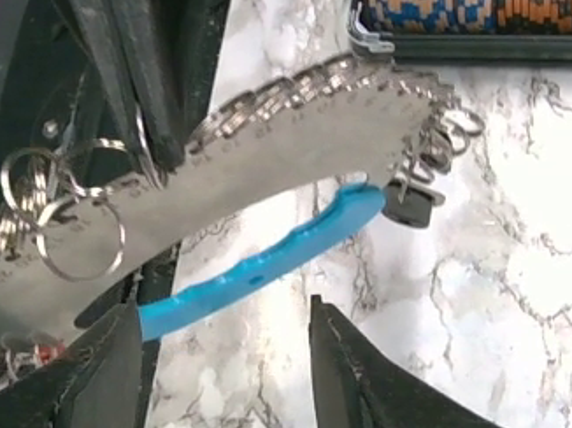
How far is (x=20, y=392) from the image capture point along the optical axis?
0.096m

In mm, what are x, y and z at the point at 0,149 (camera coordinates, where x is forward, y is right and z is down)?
(460, -194, -44)

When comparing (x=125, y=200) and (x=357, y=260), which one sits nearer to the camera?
(x=125, y=200)

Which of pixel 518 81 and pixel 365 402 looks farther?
pixel 518 81

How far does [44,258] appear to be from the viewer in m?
0.176

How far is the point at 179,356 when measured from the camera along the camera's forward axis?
15.15 inches

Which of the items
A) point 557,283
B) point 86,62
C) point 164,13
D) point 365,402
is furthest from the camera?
point 86,62

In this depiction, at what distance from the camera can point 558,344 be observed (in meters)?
0.344

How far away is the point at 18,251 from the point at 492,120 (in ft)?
0.957

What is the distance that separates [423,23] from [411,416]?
331 mm

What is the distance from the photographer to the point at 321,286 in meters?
0.380

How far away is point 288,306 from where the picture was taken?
38.1 centimetres

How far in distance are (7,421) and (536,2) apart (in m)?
0.352

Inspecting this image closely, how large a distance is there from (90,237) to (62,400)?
0.088m

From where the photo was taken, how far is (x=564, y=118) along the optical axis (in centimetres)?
38.3

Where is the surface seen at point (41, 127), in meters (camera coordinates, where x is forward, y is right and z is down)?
(0.459, -0.166, -0.059)

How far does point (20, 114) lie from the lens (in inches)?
18.35

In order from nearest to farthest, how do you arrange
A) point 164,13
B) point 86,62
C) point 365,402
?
point 365,402, point 164,13, point 86,62

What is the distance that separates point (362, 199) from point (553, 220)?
0.205 meters

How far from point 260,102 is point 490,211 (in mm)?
242

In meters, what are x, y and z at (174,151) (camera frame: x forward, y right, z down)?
(0.162, -0.026, -0.015)

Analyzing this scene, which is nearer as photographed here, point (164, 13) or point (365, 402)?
point (365, 402)

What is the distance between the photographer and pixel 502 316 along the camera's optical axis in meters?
0.355
